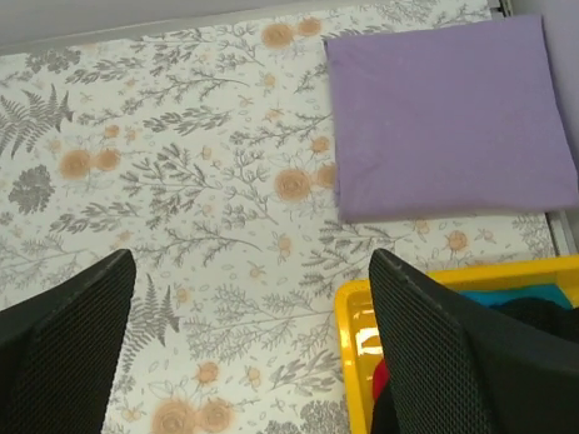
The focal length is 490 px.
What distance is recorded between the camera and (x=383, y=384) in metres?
0.43

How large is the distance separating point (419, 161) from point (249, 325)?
0.24m

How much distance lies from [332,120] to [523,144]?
19.5cm

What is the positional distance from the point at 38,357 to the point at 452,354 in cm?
7.3

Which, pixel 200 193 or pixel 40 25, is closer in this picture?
pixel 200 193

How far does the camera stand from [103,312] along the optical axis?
0.384ft

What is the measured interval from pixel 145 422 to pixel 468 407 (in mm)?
446

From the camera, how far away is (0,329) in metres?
0.08

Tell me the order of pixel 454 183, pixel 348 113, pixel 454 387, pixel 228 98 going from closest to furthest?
pixel 454 387
pixel 454 183
pixel 348 113
pixel 228 98

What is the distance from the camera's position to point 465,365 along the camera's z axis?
0.09 meters

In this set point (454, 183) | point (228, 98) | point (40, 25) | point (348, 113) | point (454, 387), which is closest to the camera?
point (454, 387)

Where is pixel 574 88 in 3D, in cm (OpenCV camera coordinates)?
(27.5, -12.5, 48.5)

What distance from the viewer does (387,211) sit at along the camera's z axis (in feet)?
1.63

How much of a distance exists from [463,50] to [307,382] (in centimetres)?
38.5

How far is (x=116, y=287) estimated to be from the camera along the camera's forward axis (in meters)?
0.13

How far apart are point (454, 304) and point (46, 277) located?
51.9 centimetres

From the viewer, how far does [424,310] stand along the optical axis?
104 mm

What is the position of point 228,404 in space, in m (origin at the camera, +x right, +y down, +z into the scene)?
(-0.058, 0.175, 0.463)

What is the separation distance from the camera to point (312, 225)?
1.686 ft

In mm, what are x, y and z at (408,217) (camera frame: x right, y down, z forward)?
(118, -1, 500)

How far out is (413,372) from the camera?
11.3 cm

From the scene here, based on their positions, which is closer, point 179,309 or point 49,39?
point 179,309

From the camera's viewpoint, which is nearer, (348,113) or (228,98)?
(348,113)
